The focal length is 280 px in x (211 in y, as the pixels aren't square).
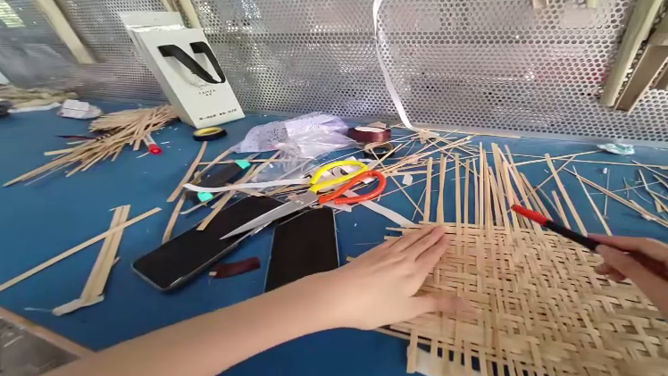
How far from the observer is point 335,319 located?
25.5 cm

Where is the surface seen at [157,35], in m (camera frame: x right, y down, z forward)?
(-0.346, -0.403, 0.574)

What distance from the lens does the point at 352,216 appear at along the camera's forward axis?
406 mm

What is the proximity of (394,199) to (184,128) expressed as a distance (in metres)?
0.66

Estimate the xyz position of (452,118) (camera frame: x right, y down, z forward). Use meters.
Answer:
(0.272, -0.210, 0.586)

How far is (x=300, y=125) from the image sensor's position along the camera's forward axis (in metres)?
0.55

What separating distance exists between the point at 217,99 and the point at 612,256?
2.688 ft

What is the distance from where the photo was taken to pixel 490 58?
50.6 centimetres

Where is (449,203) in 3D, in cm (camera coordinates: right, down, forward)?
(16.3, 3.0, 38.6)

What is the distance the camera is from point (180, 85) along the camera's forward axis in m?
0.66

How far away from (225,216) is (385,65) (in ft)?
1.52

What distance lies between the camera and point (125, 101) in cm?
118.5

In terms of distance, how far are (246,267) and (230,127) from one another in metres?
0.55

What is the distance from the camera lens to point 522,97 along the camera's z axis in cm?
52.0

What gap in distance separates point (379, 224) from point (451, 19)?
0.55 meters

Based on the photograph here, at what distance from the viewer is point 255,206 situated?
44.8 centimetres

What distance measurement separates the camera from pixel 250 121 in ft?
2.66
